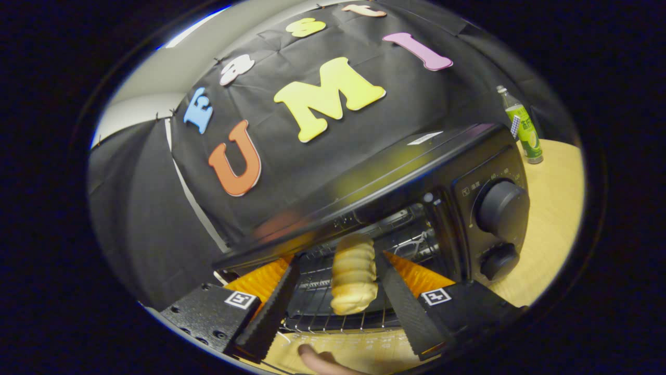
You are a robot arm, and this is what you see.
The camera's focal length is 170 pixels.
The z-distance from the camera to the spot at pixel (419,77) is 37.5 centimetres.
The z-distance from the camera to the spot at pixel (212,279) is 53.9 centimetres.
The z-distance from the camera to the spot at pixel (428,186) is 6.6 centimetres.
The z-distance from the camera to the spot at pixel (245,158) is 59.2 centimetres.
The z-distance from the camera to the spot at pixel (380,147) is 45.8 centimetres.
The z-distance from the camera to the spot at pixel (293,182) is 54.8 centimetres.
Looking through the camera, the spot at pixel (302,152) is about 52.9 centimetres away.
